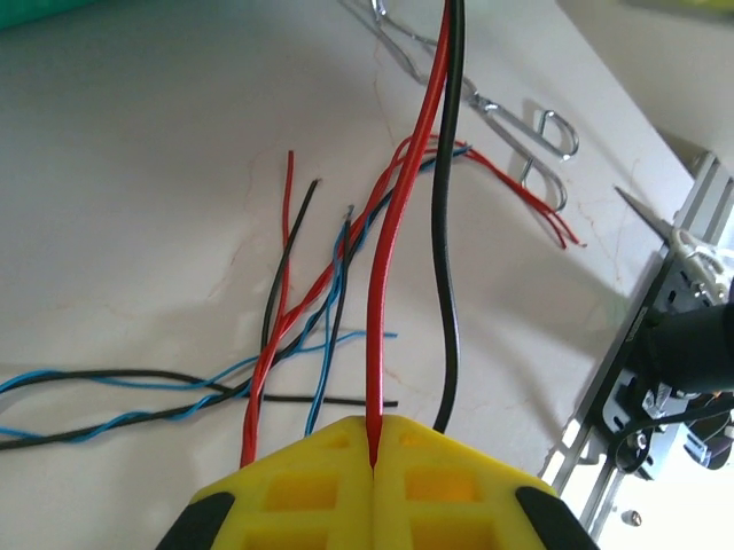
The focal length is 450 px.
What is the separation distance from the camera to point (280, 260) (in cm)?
25.1

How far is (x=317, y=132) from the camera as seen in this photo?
287mm

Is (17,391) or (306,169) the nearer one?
(17,391)

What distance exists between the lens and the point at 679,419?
0.972 feet

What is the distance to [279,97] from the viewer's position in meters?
0.282

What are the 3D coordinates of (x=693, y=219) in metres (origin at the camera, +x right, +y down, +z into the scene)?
(0.340, -0.057, 0.467)

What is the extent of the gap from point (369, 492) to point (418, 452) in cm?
1.3

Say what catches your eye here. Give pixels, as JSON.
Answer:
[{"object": "black cable", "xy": [440, 288]}, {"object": "single red cable", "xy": [383, 288]}]

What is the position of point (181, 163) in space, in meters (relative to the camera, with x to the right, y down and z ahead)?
(-0.100, -0.060, 0.242)

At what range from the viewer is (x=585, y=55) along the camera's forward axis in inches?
18.33

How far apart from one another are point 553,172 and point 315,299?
24.5 centimetres

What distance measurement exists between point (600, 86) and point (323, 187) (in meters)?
0.353

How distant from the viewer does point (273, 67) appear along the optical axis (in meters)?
0.287

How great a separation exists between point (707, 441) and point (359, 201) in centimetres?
34.8

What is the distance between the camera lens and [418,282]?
287 mm

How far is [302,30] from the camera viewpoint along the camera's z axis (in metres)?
0.307

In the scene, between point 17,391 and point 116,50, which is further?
point 116,50

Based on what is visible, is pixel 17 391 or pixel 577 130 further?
pixel 577 130
